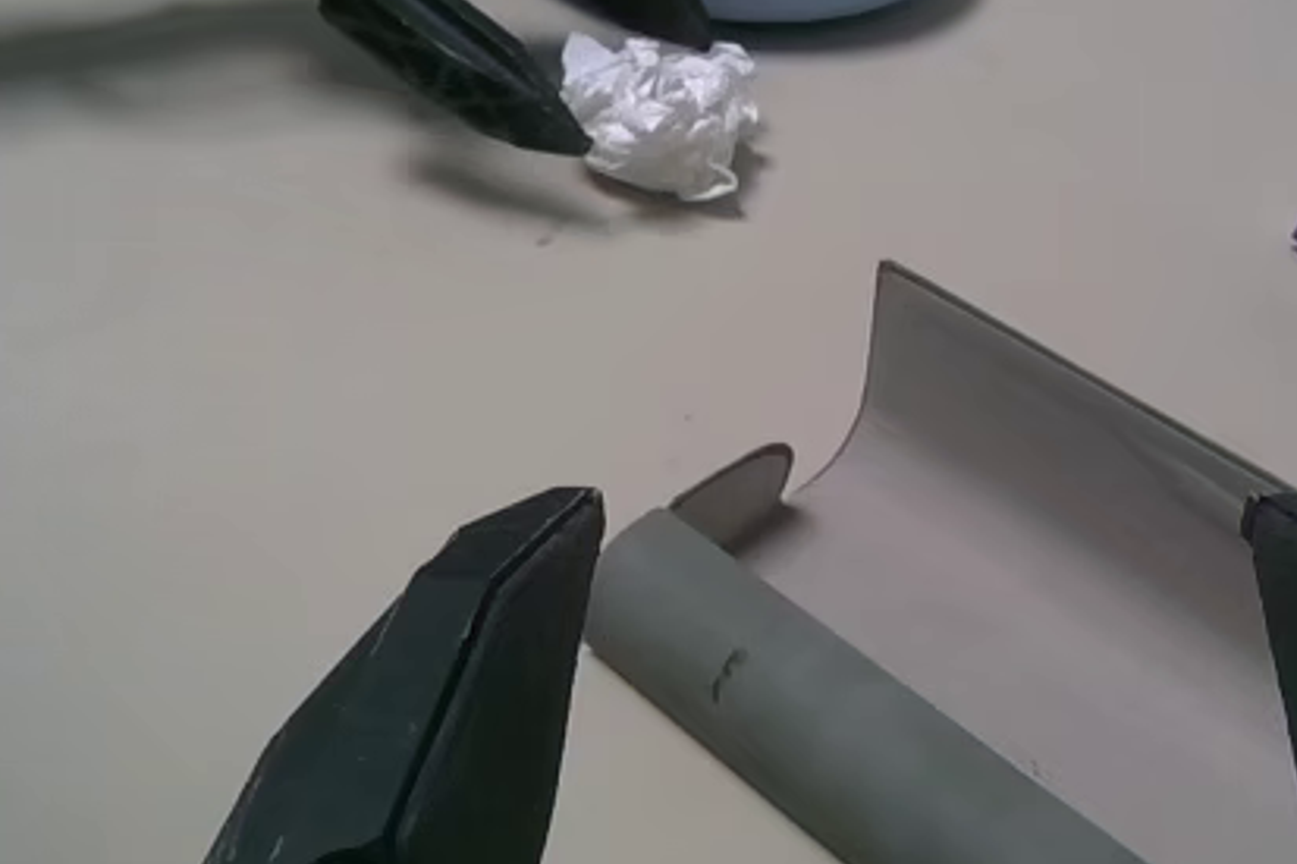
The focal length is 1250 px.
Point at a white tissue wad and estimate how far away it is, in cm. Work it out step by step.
Position in the image: (667, 111)
Edge pixels: (574, 114), (753, 126)
Size in the image = √((753 - 574)² + (126 - 114)²) = 179 px
Real size ≈ 5.0 cm
Depth = focal length × real size / size in the image = 1250 × 5.0 / 179 = 34.9 cm
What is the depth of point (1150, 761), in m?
0.23
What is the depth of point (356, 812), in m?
0.08
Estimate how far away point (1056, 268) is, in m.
0.35
